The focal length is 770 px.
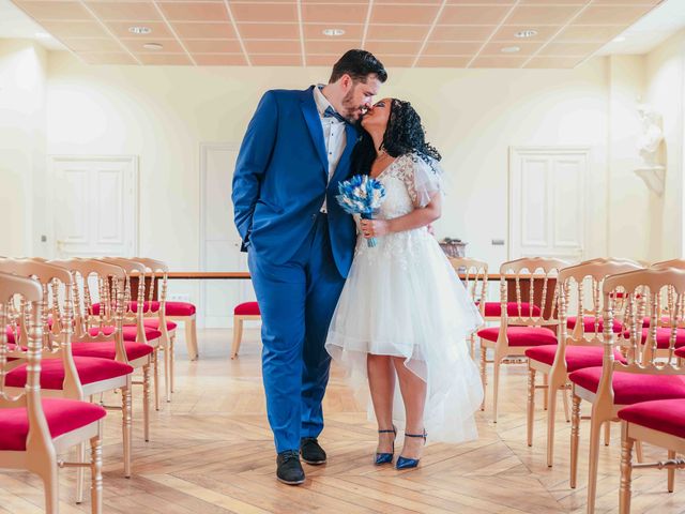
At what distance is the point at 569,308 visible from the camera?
1009 centimetres

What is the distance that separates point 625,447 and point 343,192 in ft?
4.64

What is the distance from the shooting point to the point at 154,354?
460 cm

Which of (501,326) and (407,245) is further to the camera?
(501,326)

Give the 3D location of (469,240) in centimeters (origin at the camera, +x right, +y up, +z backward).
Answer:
(167, 22, -1012)

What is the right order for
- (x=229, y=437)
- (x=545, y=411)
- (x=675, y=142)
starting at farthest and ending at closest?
(x=675, y=142) → (x=545, y=411) → (x=229, y=437)

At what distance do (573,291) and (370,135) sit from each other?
6939mm

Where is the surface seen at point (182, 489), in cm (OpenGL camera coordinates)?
(-63, -92, -303)

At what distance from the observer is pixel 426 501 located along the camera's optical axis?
289 cm

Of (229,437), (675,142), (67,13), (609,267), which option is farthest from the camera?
(675,142)

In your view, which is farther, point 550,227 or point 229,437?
point 550,227

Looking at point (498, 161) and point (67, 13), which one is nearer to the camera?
point (67, 13)

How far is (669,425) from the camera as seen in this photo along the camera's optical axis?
223 centimetres

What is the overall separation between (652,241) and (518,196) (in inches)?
70.2

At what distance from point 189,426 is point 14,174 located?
253 inches

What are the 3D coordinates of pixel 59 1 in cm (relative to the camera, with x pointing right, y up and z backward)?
(-269, 243, -728)

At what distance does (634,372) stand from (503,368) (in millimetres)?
4001

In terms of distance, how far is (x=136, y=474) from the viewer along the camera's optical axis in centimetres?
323

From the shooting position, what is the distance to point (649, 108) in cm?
947

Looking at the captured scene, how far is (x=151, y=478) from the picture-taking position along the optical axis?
3184 millimetres

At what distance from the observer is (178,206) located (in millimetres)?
10133

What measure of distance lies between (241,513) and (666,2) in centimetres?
725

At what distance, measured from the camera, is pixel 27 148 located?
9.48 m
